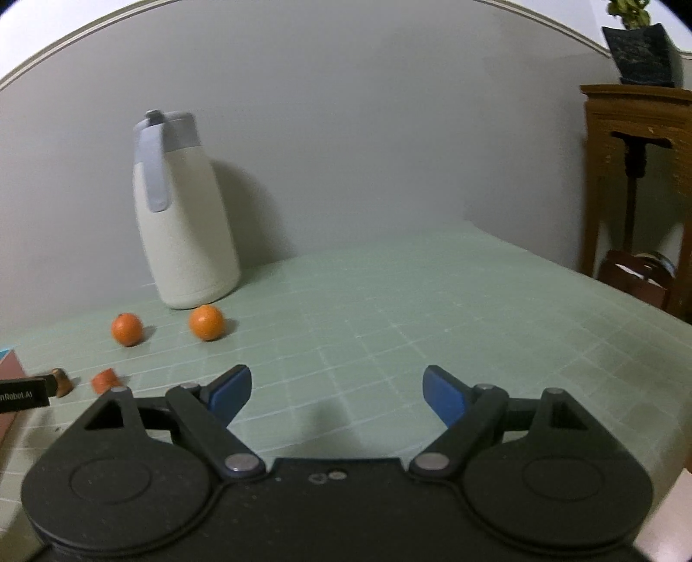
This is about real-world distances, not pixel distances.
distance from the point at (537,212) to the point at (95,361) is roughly 0.90 m
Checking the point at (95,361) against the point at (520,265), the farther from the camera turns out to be the point at (520,265).
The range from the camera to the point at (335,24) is 0.42 m.
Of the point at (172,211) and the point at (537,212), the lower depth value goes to the point at (172,211).
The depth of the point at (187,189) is 0.35 m.
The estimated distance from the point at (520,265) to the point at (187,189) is 0.44 m.
